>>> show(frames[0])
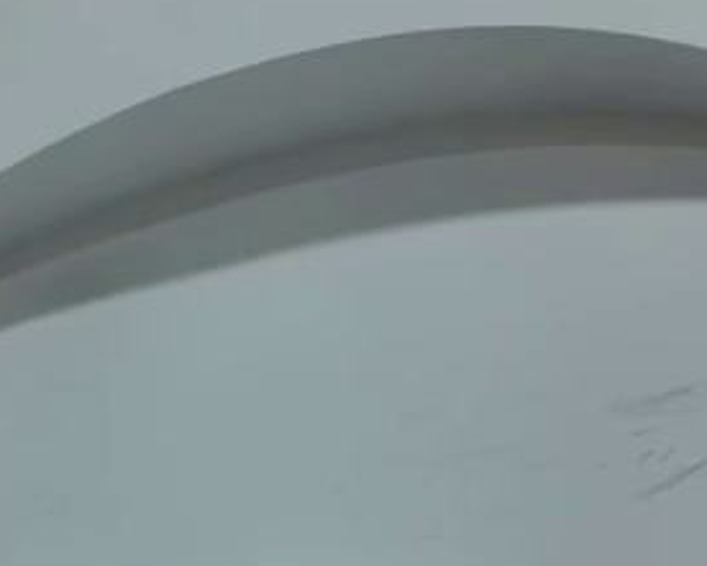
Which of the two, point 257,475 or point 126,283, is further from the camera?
point 126,283

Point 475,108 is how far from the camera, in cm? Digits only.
61.2

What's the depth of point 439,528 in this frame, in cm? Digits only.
42.0

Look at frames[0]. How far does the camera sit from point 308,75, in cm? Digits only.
47.4

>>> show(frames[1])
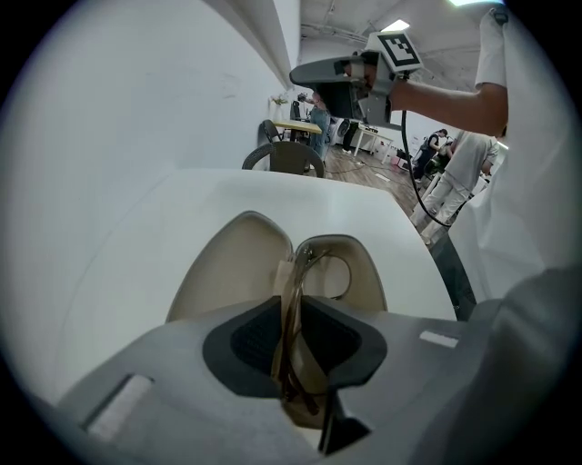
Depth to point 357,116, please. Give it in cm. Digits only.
18.4

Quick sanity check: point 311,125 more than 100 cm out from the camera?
Yes

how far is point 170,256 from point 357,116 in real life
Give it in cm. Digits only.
36.2

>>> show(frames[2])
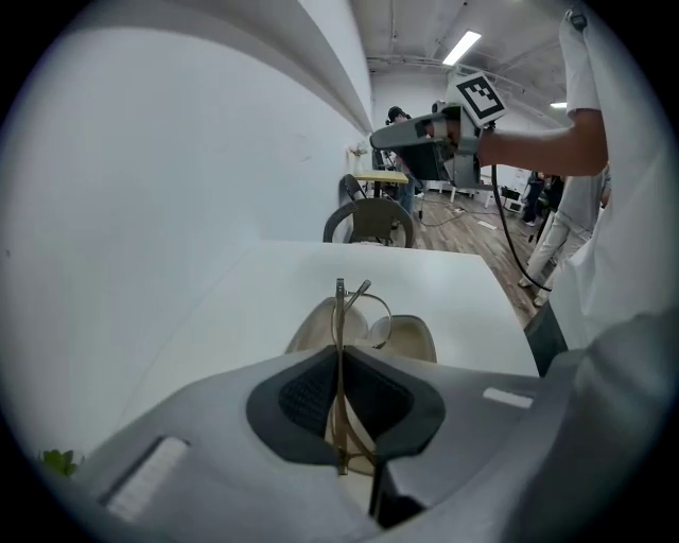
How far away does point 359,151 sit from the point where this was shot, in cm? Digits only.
135.4

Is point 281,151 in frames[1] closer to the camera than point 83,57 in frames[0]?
No

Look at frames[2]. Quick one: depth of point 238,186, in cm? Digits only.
34.6

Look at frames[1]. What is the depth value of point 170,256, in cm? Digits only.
14.3

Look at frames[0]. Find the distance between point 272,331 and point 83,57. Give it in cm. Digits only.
47.5

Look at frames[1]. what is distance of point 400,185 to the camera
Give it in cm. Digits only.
239.1

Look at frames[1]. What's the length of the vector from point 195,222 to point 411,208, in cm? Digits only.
272.2

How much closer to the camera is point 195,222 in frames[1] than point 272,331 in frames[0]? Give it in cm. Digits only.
30.5

